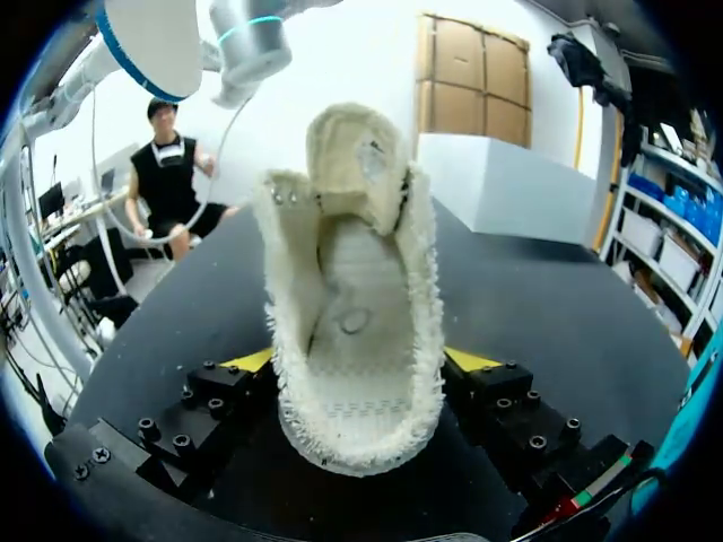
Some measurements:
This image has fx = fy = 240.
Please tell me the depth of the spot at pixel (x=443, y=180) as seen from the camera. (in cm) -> 43.0 cm.
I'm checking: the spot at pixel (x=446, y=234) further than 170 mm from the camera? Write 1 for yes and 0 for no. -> 1
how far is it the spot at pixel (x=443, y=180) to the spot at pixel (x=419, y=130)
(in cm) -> 100.3 cm.
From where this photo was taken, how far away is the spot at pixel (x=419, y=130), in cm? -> 119.6 cm.
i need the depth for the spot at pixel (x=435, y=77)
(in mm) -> 1002 mm.
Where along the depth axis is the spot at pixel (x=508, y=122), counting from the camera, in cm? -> 110.3 cm.
